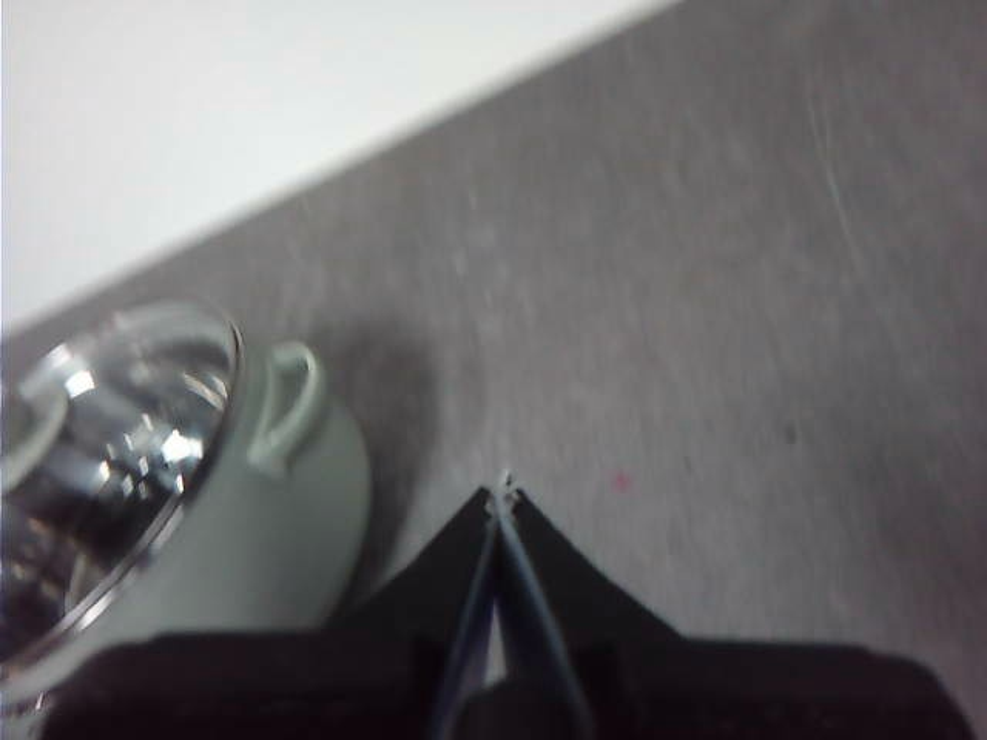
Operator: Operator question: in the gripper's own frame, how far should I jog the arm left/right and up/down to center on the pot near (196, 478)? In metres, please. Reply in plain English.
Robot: The sideways and vertical offset from the gripper's axis to the pot near (196, 478) is 0.141 metres left and 0.091 metres down.
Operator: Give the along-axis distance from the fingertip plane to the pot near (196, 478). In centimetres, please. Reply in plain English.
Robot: The axial distance from the jaws to the pot near (196, 478) is 16.5 centimetres.
